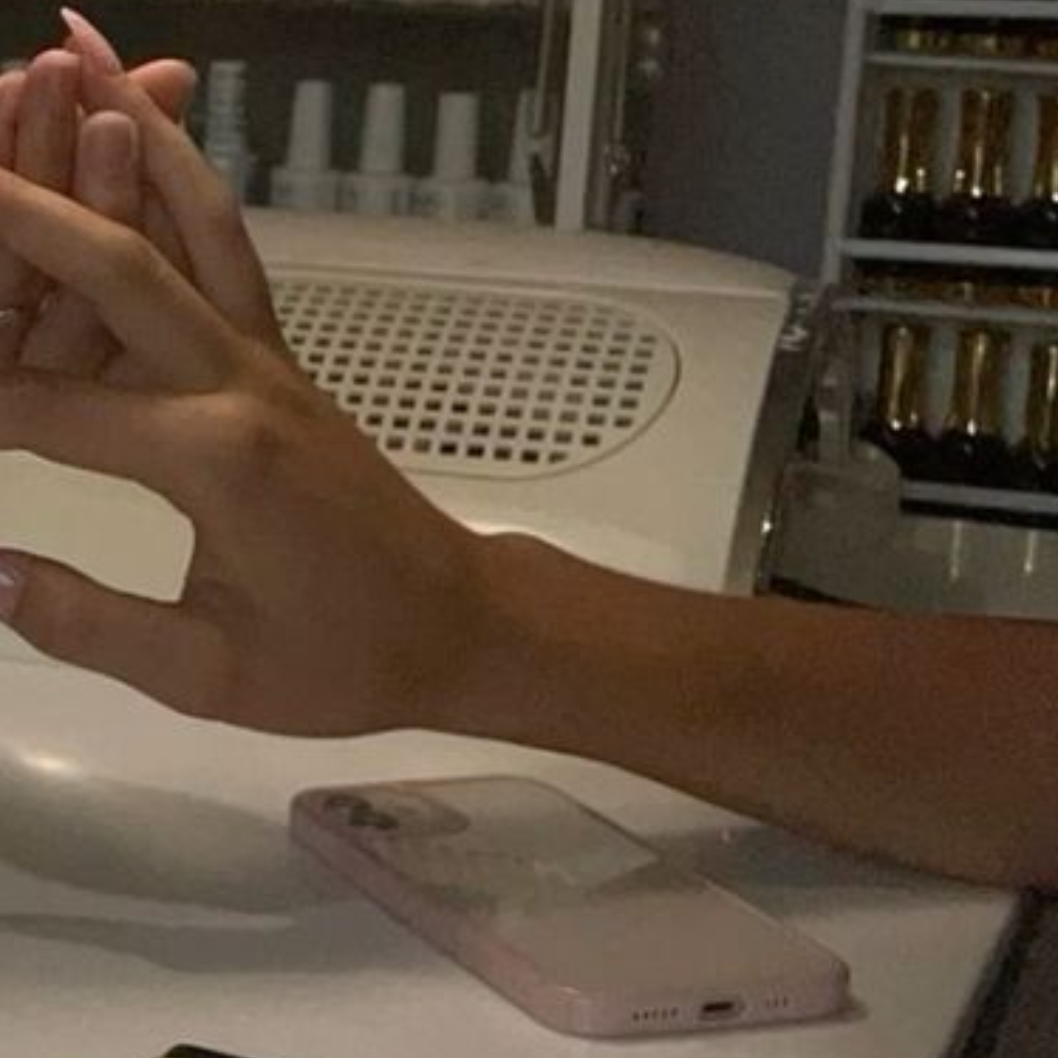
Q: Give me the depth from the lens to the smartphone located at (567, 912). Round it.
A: Around 0.81 m.
